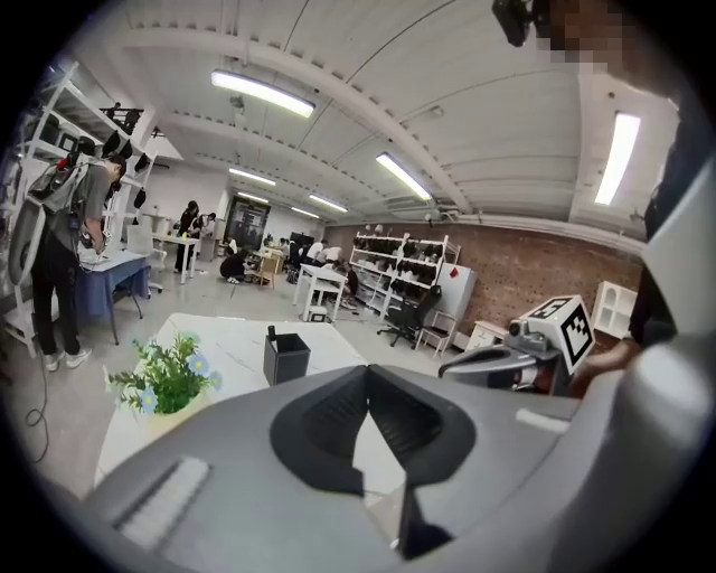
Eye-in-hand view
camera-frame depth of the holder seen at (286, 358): 0.3 meters.
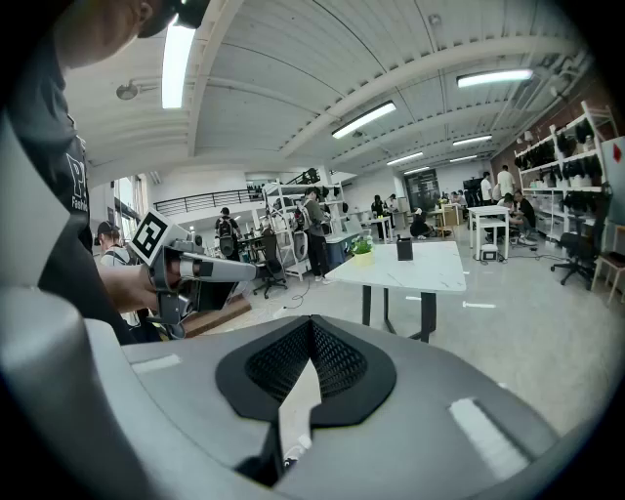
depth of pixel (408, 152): 4.3 meters.
